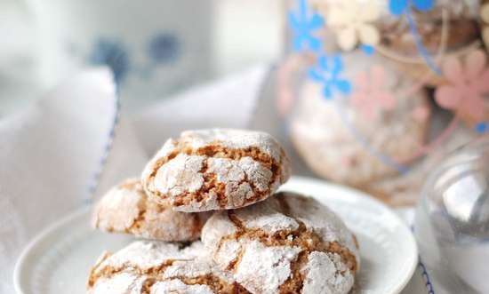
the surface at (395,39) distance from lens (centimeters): 43.0
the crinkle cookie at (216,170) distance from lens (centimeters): 35.2
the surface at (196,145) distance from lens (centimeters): 36.3
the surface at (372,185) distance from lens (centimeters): 46.2
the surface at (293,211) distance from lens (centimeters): 36.8
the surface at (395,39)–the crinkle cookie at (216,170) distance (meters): 0.115
